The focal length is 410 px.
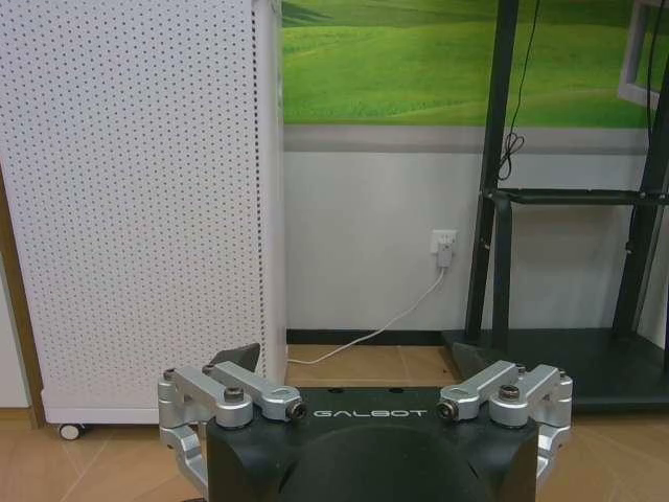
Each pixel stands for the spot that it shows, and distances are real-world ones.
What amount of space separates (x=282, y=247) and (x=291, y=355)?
486 mm

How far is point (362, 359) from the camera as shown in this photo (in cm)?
142.1

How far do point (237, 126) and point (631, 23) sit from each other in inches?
49.29

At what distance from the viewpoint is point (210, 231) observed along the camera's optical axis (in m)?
0.870

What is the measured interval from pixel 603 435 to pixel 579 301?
55.2 centimetres

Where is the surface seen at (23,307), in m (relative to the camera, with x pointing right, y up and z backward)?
(-0.737, -0.121, -0.957)

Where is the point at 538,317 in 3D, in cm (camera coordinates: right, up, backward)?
(73.7, -22.2, -149.1)

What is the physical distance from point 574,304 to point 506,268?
1.784 ft

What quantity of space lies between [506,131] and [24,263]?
1369mm

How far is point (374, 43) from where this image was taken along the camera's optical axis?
1.249 meters

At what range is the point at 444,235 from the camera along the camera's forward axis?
140.4cm

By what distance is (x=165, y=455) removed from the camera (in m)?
0.951

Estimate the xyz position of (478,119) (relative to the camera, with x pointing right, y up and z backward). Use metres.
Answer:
(0.453, 0.438, -1.311)

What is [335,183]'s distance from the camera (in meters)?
1.364

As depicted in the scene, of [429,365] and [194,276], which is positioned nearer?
[194,276]

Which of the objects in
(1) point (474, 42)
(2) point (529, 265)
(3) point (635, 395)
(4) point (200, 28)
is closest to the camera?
(4) point (200, 28)

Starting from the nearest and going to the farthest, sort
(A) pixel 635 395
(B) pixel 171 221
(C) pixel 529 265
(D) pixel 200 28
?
(D) pixel 200 28 → (B) pixel 171 221 → (A) pixel 635 395 → (C) pixel 529 265

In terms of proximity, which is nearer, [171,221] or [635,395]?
[171,221]

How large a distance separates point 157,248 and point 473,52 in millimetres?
1078

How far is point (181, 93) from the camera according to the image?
796 millimetres

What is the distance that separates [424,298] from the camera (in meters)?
1.474

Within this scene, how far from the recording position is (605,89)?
1286mm

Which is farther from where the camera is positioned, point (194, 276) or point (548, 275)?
point (548, 275)
